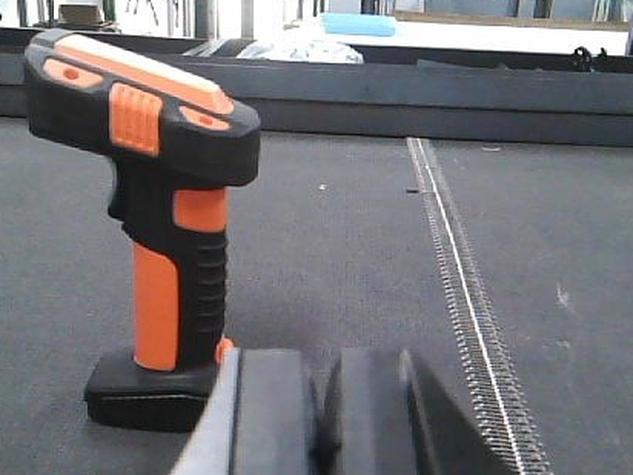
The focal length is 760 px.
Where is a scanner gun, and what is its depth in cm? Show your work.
Pixel: (177, 239)
Edges: (142, 56), (142, 426)
Span in pixels = 426 - 56 = 370 px
Actual span ≈ 17.7 cm
Depth = focal length × actual span / span in pixels = 760 × 17.7 / 370 = 36.4 cm
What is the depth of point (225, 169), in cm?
32.4
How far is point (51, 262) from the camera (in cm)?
55.2
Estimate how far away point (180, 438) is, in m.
0.37
